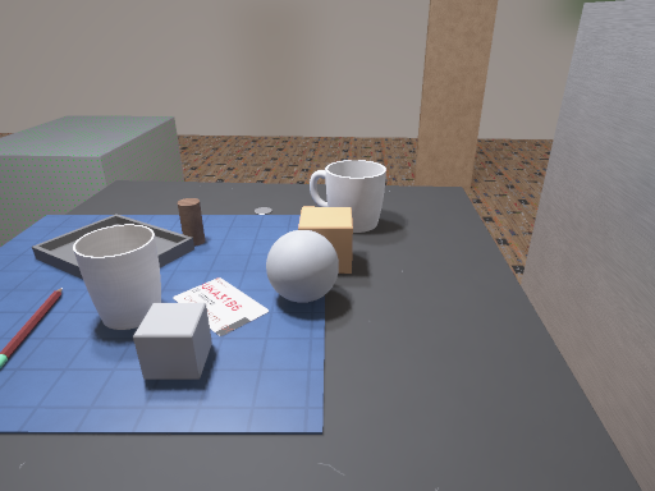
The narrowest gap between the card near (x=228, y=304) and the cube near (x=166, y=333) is 0.01 meters.
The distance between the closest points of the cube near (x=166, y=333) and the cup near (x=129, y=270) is 0.03 meters.
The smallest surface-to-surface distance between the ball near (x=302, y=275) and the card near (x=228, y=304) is 0.02 meters.
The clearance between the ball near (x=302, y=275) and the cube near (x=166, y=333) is 0.07 meters.
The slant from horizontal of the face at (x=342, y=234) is 89 degrees.
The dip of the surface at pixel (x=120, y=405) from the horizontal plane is 0 degrees.
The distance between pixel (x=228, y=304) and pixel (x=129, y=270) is 0.10 meters.
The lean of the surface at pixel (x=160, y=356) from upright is 0 degrees.
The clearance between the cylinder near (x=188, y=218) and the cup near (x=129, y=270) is 0.10 meters.
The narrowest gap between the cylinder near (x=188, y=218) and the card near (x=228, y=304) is 0.09 meters.
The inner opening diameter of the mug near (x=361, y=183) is 0.07 meters.
